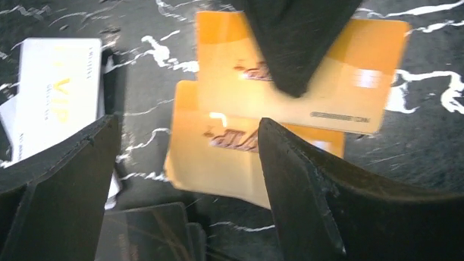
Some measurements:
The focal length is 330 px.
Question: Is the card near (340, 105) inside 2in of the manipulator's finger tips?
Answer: No

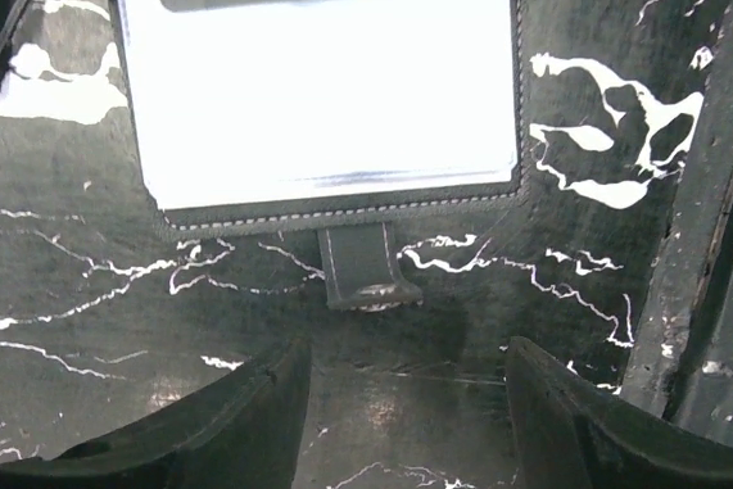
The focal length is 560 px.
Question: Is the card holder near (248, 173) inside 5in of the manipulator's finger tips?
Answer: Yes

